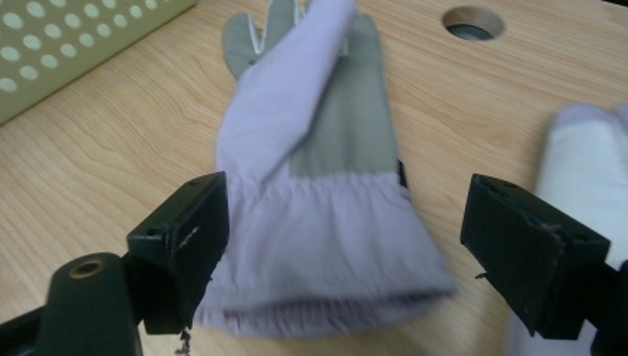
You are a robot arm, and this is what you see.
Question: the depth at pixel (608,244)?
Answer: Approximately 6.1 centimeters.

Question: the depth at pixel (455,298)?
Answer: Approximately 15.2 centimeters.

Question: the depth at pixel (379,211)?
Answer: Approximately 15.1 centimeters.

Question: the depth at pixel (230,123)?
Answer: Approximately 17.7 centimeters.

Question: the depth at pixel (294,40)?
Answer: Approximately 18.6 centimeters.

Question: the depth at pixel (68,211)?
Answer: Approximately 18.8 centimeters.

